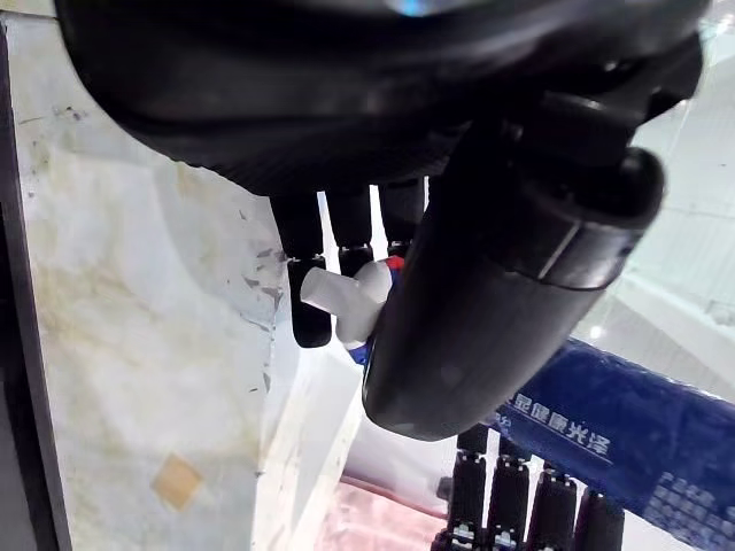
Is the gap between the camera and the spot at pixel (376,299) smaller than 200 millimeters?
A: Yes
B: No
A
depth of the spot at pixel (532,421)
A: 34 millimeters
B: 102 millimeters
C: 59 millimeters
B
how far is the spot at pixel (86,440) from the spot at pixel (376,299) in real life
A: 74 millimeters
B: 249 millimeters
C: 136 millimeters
B
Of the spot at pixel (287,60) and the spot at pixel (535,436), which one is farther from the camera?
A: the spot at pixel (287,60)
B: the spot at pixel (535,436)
B
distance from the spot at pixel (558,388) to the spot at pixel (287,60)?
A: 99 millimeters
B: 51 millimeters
A
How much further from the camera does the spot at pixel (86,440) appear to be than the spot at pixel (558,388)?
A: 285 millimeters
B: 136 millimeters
B
